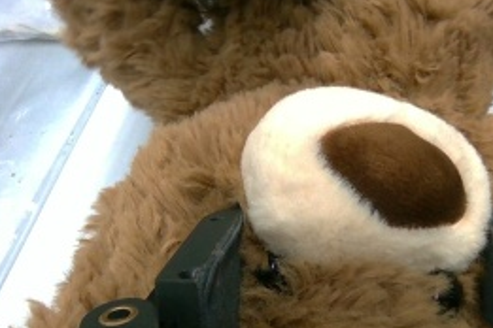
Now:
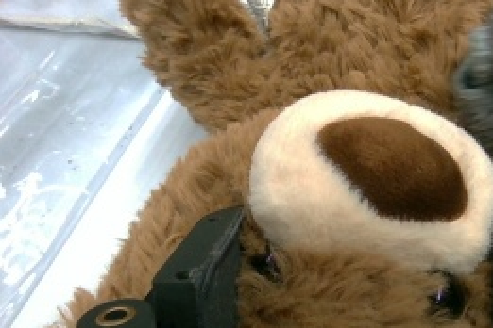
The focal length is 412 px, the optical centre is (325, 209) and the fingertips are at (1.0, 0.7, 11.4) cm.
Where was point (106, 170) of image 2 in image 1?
[51, 179]
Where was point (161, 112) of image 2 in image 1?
[102, 111]
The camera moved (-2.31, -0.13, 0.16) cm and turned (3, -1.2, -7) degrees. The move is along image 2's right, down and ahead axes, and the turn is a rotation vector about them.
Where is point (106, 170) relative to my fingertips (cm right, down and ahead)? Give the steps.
Same point in image 1: (51, 179)
Lens distortion: small
Corrected for the turn = (51, 179) rotated by (-3, 1.2, 7) degrees = (69, 169)
Disparity in x = 69 - 106 = -37 px
Pixels from centre = 69 - 325 = -256 px
Depth = (focal length * move right - pixels from centre * move ahead) / disparity = (412 * (-2.31) - (-256) * 0.16) / (-37) = (-951.72 - (-40.96)) / (-37) = -910.76 / (-37) = 24.6 cm
Right of the camera = (x - centre x) * depth / focal length = (106 - 325) * 24.6 / 412 = -13.1 cm
Down from the camera = (y - centre y) * depth / focal length = (170 - 209) * 24.6 / 412 = -2.3 cm
From the fingertips = (right, down, depth) - fingertips = (-13.1, -2.3, 24.6) - (1.0, 0.7, 11.4) = (-14.1, -3.0, 13.2) cm
If I closed now, would that point be between the fingertips? no
